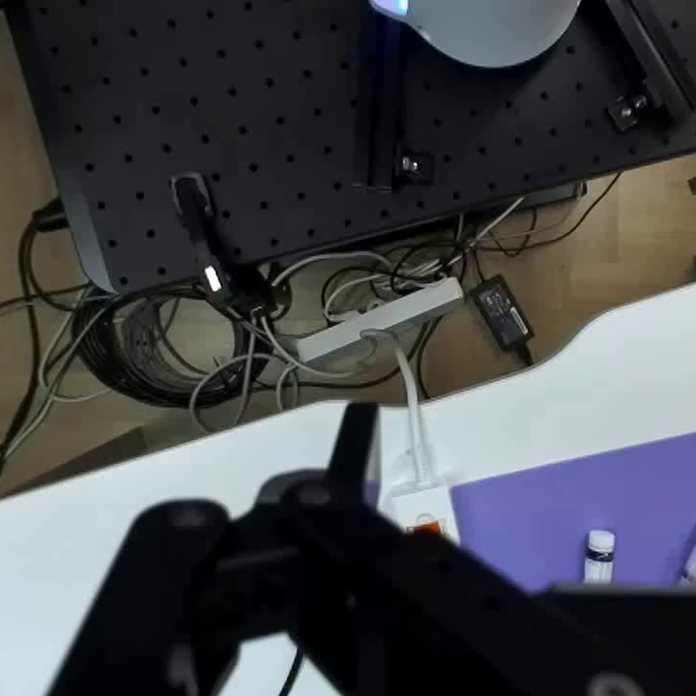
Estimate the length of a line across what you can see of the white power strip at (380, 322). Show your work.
Real size ≈ 31.5 cm
Edges: (299, 357), (461, 289)
Size in the image = √((461 − 299)² + (357 − 289)²) = 176 px
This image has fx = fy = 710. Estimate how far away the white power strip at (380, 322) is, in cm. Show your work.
Depth = focal length × real size ÷ size in the image = 710 × 31.5 ÷ 176 = 127.1 cm
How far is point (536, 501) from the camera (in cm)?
63.0
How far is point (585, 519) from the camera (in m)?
0.635
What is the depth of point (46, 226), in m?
1.233
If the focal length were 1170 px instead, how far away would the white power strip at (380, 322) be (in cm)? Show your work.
Depth = focal length × real size ÷ size in the image = 1170 × 31.5 ÷ 176 = 209.4 cm
